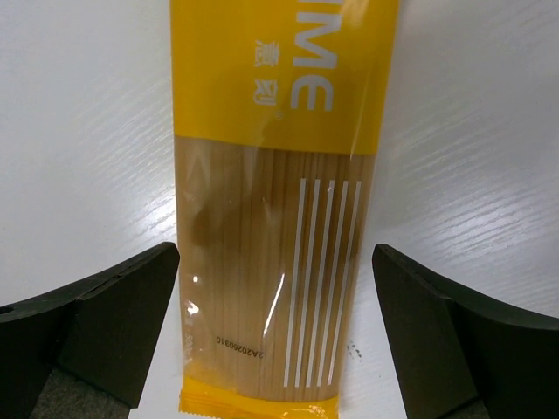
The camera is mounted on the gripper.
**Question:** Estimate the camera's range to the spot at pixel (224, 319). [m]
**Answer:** Around 0.168 m

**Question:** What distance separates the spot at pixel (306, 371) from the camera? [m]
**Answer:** Around 0.169 m

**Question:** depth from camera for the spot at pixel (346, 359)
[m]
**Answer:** Around 0.188 m

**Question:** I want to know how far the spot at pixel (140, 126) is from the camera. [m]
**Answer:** Around 0.161 m

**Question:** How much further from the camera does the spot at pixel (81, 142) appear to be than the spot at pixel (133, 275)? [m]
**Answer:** Around 0.060 m

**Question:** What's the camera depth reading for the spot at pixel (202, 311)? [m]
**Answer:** Around 0.172 m

